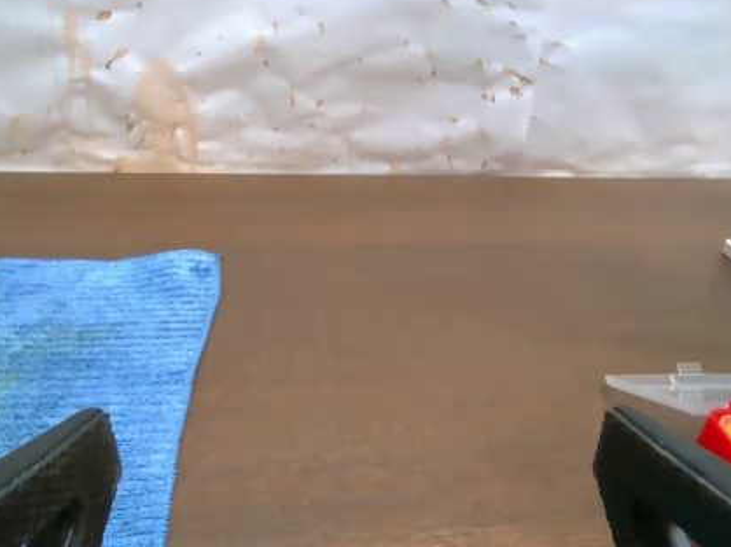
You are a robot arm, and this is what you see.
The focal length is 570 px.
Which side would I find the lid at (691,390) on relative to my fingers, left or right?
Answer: right
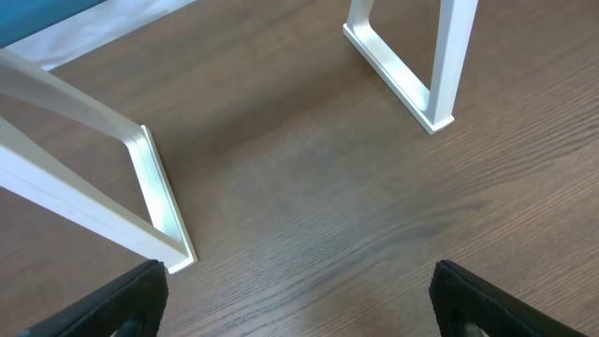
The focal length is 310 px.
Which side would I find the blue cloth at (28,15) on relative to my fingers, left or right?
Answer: left
